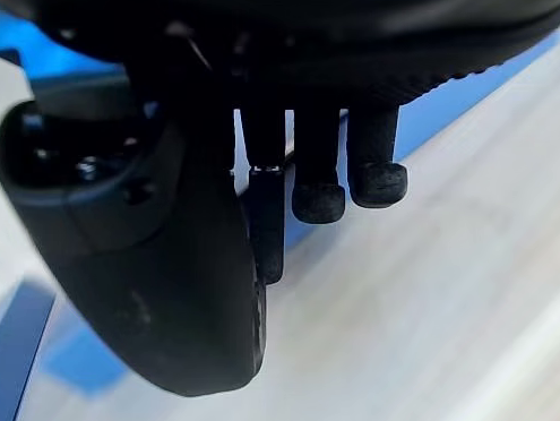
Operator: does the spot at 237,272 exceed 4 cm in distance from the camera
Robot: Yep.
Operator: Next, the distance between the spot at 447,132 and the spot at 156,329. (in cm)
Robot: 15
Operator: From this vantage point, how far off is the spot at 15,189 in cm?
Robot: 5
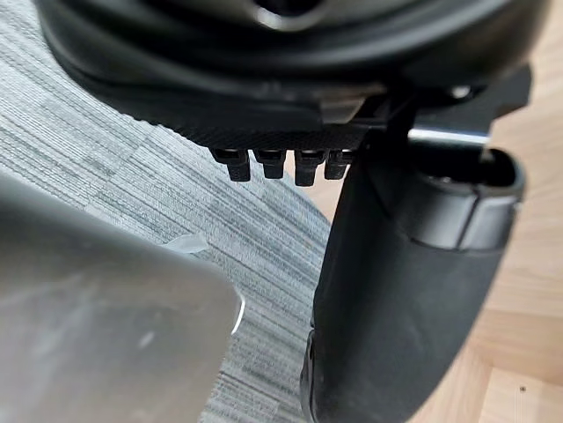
Operator: does the spot at 342,218 exceed 3 cm in distance from the camera
Robot: Yep.
Operator: Next, the distance between the spot at 547,224 and the spot at 94,103. (in cm)
Robot: 67
Operator: From this vantage point, how far off is the spot at 91,322 in cm?
Robot: 7
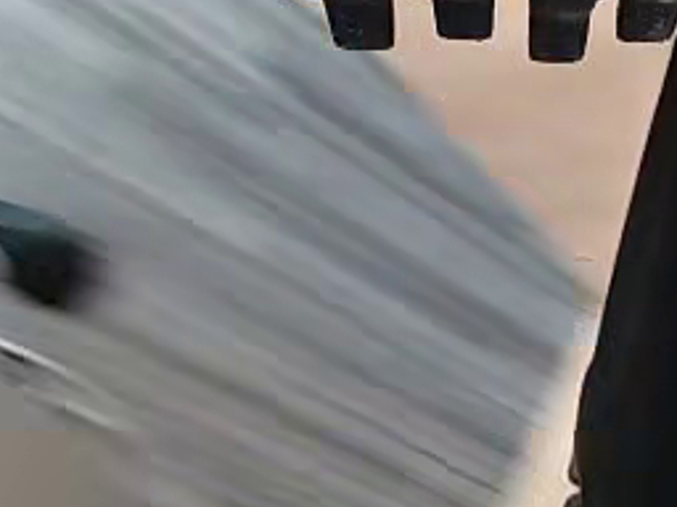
Operator: does the spot at 281,101 exceed 100 cm in distance from the camera
Robot: Nope.
Operator: Next, the distance between the spot at 38,141 and the spot at 437,336. (in cm)
Robot: 33
Operator: From this vantage point, how far off is the spot at 260,270 in cm?
Robot: 64
